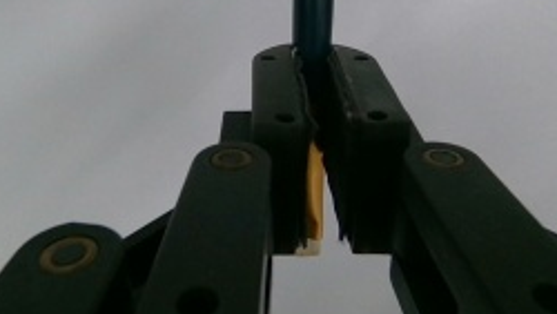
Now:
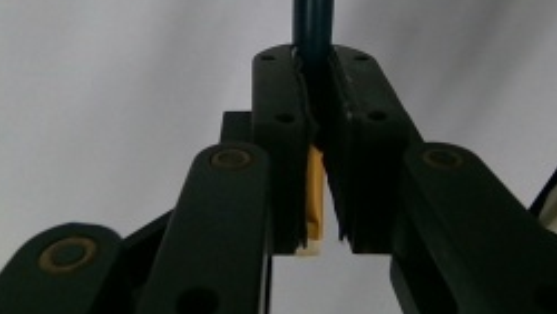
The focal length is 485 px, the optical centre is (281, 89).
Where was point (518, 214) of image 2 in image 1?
on the gripper
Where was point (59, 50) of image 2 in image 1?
out of view
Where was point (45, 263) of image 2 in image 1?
on the gripper
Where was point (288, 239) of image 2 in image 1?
on the gripper
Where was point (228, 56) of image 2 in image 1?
out of view
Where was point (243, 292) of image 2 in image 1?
on the gripper
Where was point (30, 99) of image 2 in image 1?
out of view
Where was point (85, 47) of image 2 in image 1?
out of view
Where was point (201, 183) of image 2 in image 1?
on the gripper
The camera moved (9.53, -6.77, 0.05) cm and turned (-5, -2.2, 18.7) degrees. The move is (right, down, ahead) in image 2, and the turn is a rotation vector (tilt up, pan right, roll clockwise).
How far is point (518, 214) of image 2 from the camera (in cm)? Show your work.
Same point in image 1: it moves with the camera, so can't triangulate
Estimated depth ≈ 6.2 cm
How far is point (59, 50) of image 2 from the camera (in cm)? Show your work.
Same point in image 1: out of view, so can't triangulate
Estimated depth ≈ 15.5 cm
